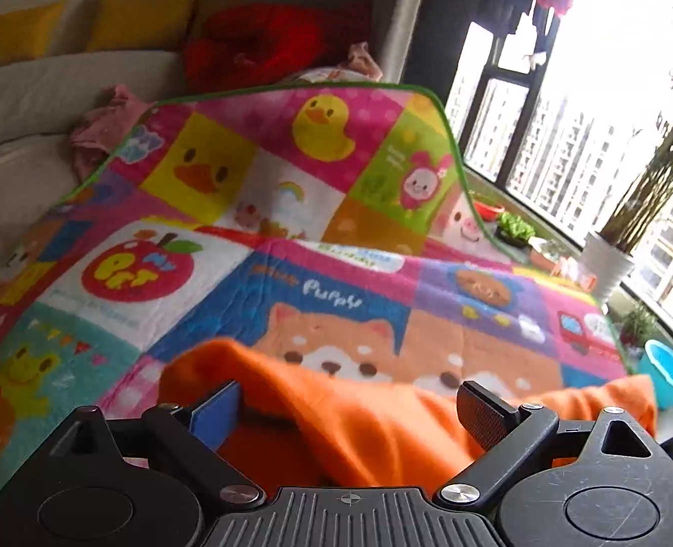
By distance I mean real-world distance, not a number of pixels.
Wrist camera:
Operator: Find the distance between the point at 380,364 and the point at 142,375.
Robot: 20.3 centimetres
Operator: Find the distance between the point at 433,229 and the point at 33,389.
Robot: 73.0 centimetres
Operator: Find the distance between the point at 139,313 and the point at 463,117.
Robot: 365.1 centimetres
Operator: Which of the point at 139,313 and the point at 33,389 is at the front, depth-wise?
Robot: the point at 33,389
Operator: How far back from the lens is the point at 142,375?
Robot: 25.3 centimetres
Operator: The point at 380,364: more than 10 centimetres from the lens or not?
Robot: yes
